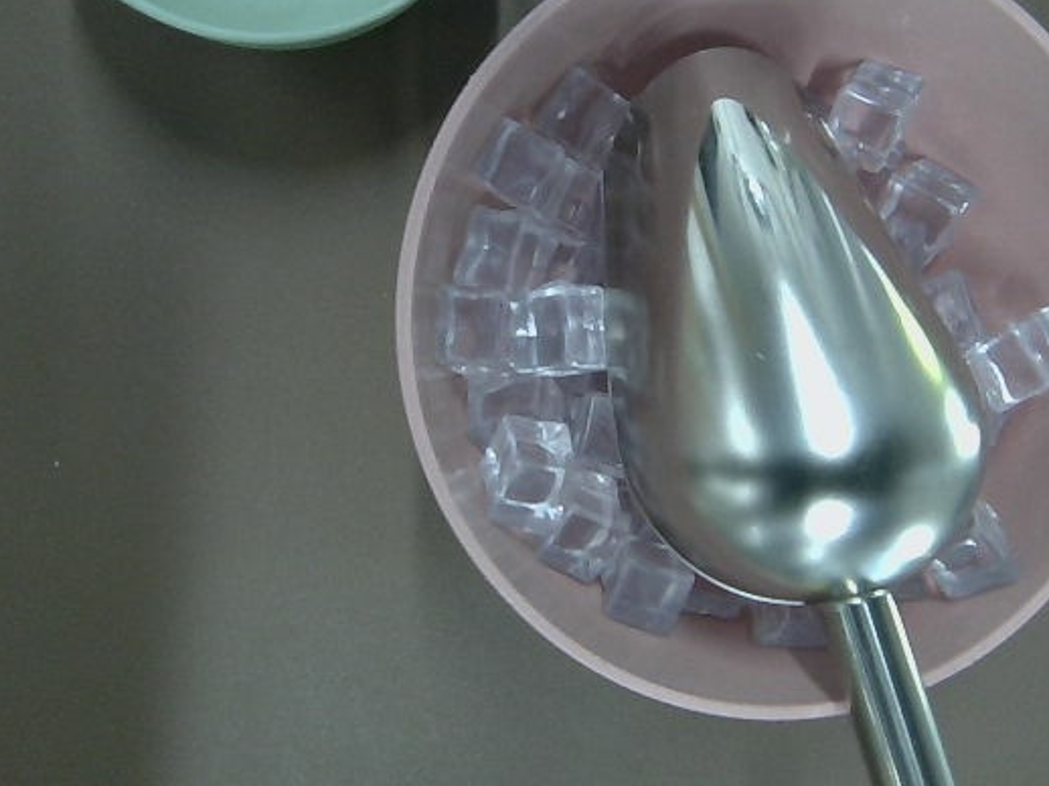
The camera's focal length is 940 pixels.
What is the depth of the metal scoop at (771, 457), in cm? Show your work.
True size ≈ 8.9 cm
Endpoints: (657, 529), (953, 345)
Apparent size = sqrt((953 - 657)^2 + (529 - 345)^2) = 349 px
Depth = focal length * true size / apparent size = 940 * 8.9 / 349 = 24.0 cm
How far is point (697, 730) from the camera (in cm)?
32.9
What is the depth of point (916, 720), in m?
0.218
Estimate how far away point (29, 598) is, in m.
0.298
